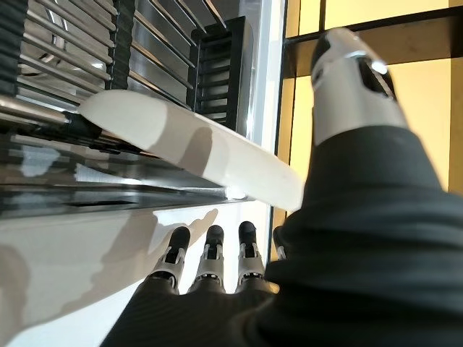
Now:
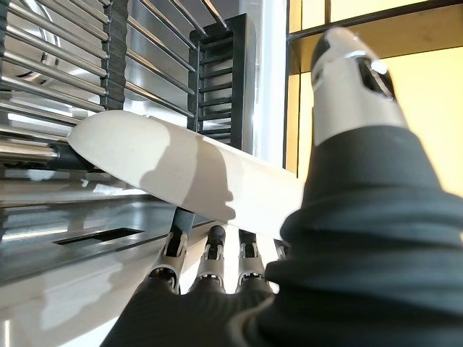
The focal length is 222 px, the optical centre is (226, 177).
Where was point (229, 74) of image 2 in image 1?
[226, 71]
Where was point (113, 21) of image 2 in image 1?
[121, 14]
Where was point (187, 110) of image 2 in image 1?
[186, 104]
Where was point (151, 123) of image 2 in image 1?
[153, 100]
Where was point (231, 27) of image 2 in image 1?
[230, 28]
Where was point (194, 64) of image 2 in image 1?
[194, 61]
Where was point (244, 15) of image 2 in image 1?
[243, 17]
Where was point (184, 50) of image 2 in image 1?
[186, 47]
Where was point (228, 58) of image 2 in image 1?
[226, 57]
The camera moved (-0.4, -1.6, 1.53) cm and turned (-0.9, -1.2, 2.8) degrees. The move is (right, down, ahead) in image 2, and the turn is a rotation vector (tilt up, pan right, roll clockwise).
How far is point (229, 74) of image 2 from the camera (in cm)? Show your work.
Match in image 1: (226, 71)
Lens distortion: small
Without the rotation = (226, 71) rotated by (0.9, 1.2, -2.8) degrees = (225, 67)
Disparity in y = 67 − 74 = -7 px, too small to triangulate
Estimated depth ≈ 28.3 cm
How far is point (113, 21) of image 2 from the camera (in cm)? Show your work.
Match in image 1: (121, 14)
Lens distortion: small
Without the rotation = (121, 14) rotated by (0.9, 1.2, -2.8) degrees = (118, 15)
Disparity in y = 15 − 21 = -6 px, too small to triangulate
Estimated depth ≈ 18.4 cm
